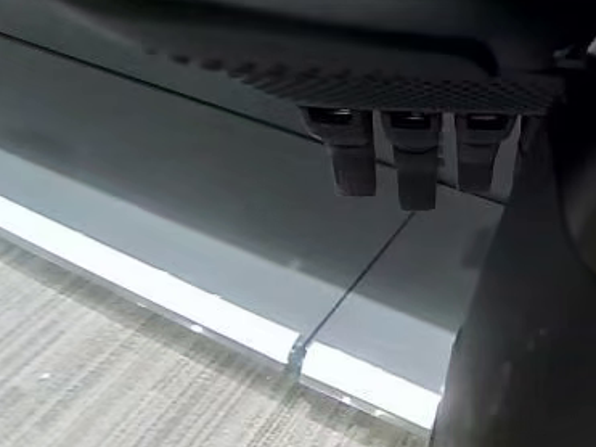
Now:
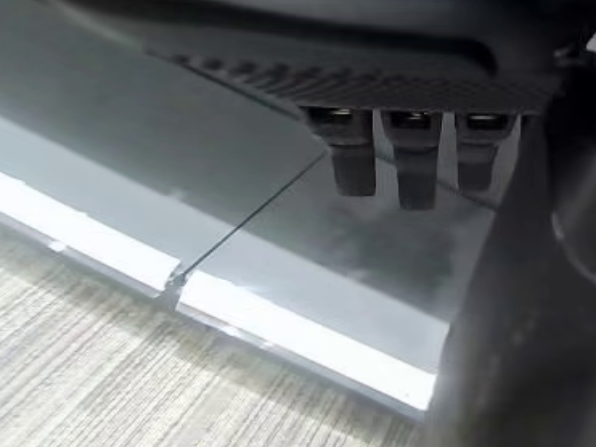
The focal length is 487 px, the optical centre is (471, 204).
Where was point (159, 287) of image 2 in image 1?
[284, 360]
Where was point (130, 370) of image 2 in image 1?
[269, 435]
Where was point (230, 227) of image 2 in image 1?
[342, 291]
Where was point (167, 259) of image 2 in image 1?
[289, 334]
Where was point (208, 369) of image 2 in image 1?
[336, 429]
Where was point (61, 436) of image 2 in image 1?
out of view
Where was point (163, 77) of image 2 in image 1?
[272, 151]
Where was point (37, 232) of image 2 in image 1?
[180, 316]
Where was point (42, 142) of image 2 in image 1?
[178, 229]
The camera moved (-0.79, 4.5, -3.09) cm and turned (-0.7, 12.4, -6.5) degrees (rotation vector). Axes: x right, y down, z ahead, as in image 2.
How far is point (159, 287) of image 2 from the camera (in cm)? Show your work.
Match in image 1: (284, 360)
Lens distortion: small
With the camera's turn undone = (284, 360) rotated by (0.7, -12.4, 6.5) degrees = (132, 341)
Shift in y = 341 − 287 = 54 px
Pixels from centre = 341 − 204 = 137 px
Depth = (focal length × move down − pixels from centre × move ahead) ÷ shift = (487 × 4.5 − 137 × (-3.09)) ÷ 54 = (2191.5 − (-423.33)) ÷ 54 = 2614.83 ÷ 54 = 48.4 cm
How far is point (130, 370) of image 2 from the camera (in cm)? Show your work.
Match in image 1: (269, 435)
Lens distortion: small
With the camera's turn undone = (269, 435) rotated by (0.7, -12.4, 6.5) degrees = (103, 424)
Shift in y = 424 − 370 = 54 px
Pixels from centre = 424 − 204 = 220 px
Depth = (focal length × move down − pixels from centre × move ahead) ÷ shift = (487 × 4.5 − 220 × (-3.09)) ÷ 54 = (2191.5 − (-679.8)) ÷ 54 = 2871.3 ÷ 54 = 53.2 cm
